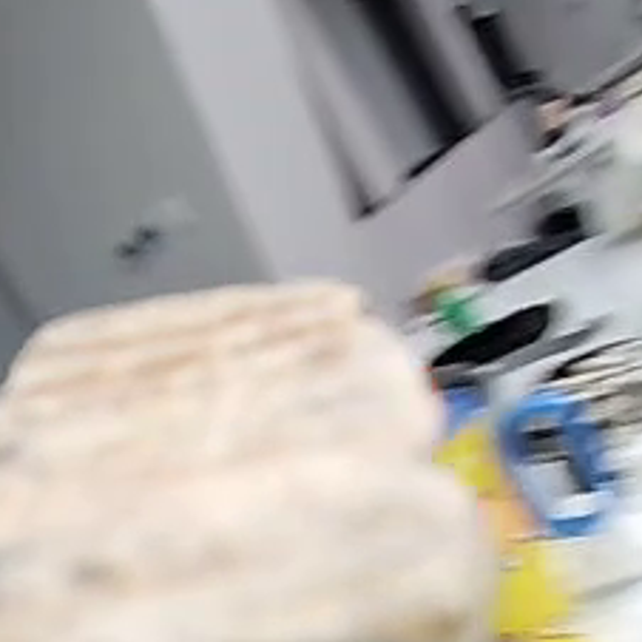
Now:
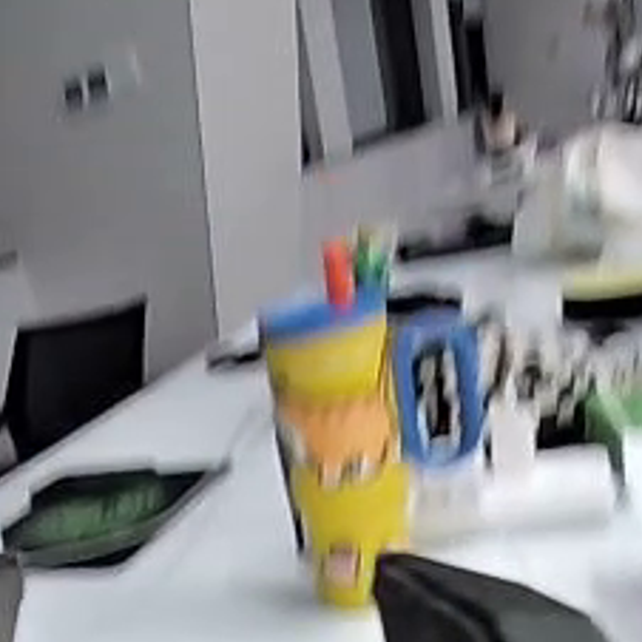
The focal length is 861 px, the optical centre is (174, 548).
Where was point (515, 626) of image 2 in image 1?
on the gripper
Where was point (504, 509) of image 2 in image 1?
out of view
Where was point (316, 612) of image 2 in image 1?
out of view
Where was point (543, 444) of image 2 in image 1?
out of view
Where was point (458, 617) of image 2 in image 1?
on the gripper
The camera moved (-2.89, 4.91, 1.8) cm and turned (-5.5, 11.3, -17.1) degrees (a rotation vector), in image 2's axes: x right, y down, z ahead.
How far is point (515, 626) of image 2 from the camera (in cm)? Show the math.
Same point in image 1: it moves with the camera, so can't triangulate
Estimated depth ≈ 7.1 cm
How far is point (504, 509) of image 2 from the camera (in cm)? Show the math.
Same point in image 1: out of view, so can't triangulate
Estimated depth ≈ 65.2 cm
